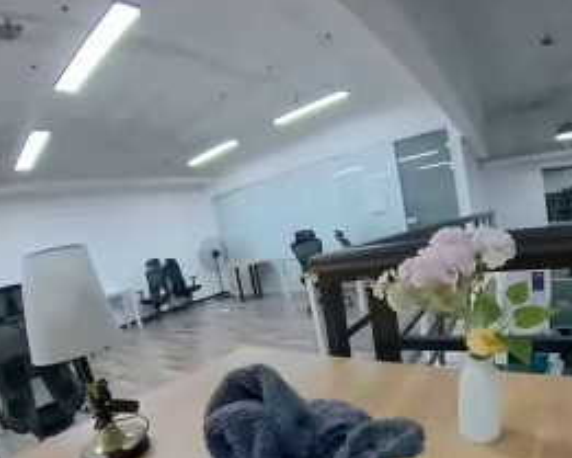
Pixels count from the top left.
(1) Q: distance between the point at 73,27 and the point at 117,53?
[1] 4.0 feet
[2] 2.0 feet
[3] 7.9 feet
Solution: 2
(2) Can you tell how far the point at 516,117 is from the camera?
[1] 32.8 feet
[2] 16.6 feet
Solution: 2
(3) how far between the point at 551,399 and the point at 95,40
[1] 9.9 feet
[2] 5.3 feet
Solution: 1
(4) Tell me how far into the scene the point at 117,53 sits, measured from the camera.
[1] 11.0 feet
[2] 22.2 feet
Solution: 1
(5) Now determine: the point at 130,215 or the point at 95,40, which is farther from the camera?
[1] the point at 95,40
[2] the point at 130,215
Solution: 2
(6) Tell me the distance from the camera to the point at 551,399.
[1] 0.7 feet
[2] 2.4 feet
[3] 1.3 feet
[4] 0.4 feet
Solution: 3
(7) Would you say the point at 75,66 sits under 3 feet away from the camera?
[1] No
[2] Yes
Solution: 1
